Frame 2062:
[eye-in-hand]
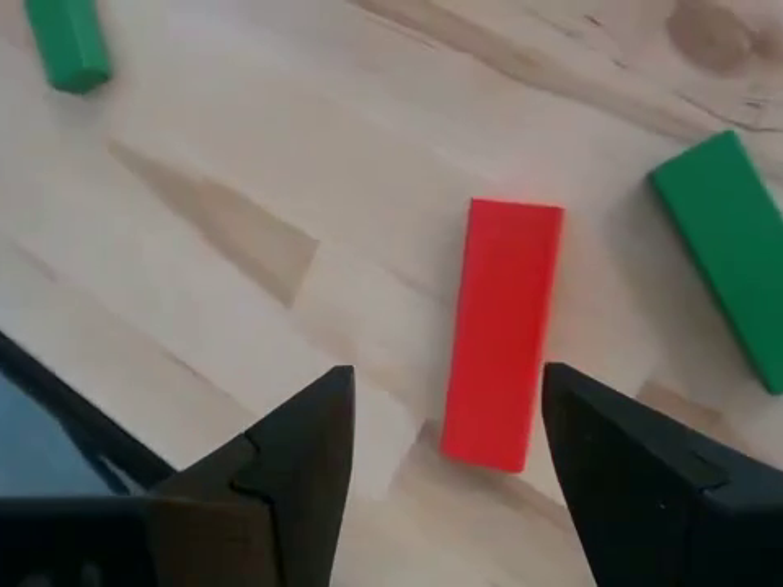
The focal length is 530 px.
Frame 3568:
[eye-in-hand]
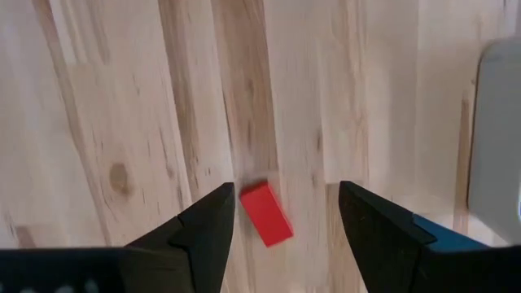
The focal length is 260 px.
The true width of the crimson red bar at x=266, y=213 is 32 mm.
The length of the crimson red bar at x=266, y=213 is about 65 mm.
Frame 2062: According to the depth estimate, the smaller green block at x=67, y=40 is 225 mm from the camera.
